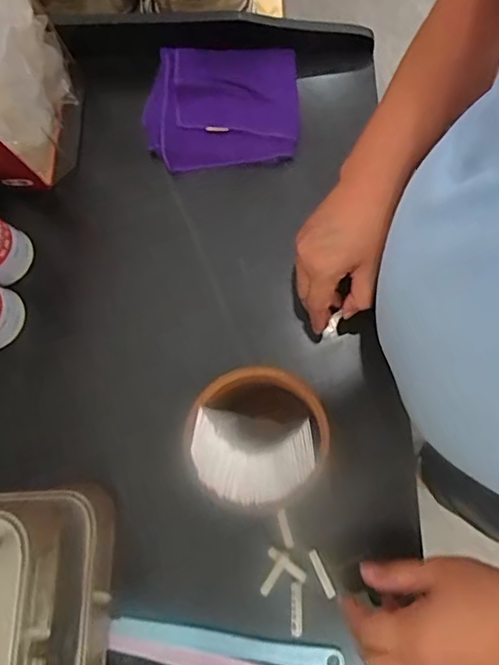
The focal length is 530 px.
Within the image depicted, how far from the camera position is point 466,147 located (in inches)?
12.26

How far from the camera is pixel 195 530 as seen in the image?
57.1cm

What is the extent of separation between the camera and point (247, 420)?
1.298 feet

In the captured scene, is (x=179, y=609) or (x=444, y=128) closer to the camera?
(x=444, y=128)

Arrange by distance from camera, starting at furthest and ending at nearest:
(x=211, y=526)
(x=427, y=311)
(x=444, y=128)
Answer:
1. (x=211, y=526)
2. (x=444, y=128)
3. (x=427, y=311)

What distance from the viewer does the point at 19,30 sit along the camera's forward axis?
503 mm

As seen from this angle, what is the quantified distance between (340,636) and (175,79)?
0.60 metres

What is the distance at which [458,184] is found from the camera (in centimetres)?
31.9

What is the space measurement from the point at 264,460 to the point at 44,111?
0.43m

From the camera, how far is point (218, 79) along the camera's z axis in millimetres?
602

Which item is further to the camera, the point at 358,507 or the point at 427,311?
the point at 358,507

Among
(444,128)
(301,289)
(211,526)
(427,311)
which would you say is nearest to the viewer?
(427,311)

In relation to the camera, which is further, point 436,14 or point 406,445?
point 406,445

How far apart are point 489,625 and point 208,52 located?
24.46 inches

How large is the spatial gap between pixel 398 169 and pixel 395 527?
1.135ft

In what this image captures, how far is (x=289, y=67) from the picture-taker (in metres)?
0.59

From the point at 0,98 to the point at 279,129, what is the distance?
0.28 meters

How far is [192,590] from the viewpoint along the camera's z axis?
54.4 cm

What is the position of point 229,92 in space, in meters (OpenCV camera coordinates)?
(-0.023, -0.289, 0.601)

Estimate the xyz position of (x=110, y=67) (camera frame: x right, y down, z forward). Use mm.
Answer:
(-169, -327, 628)

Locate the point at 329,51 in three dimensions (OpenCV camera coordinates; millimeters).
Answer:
(99, -347, 596)

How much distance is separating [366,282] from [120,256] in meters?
0.33

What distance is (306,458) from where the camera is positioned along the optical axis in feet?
1.26
